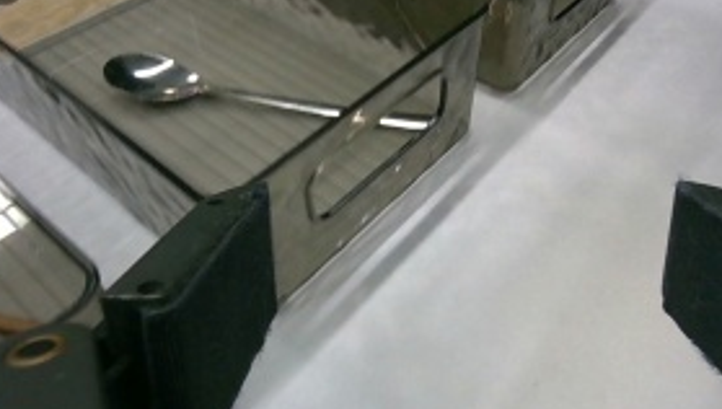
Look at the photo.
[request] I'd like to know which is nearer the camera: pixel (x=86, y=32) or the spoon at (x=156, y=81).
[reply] The spoon at (x=156, y=81).
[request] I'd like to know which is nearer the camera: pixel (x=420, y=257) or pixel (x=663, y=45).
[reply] Pixel (x=420, y=257).
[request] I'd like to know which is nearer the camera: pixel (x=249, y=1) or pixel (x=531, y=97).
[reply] Pixel (x=531, y=97).
